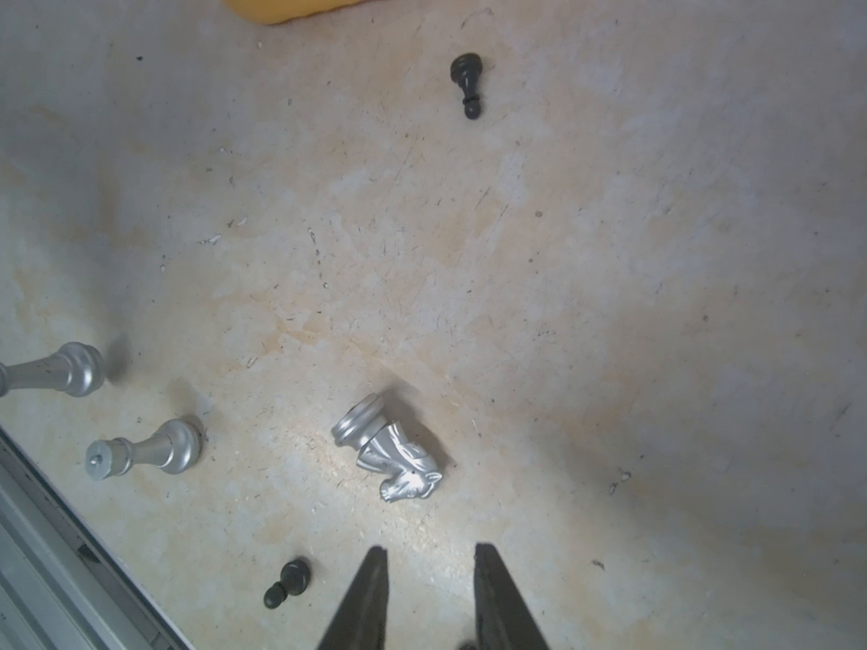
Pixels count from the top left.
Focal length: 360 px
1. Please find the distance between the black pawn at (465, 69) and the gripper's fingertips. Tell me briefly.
Right now, the black pawn at (465, 69) is 18.6 centimetres from the gripper tips.
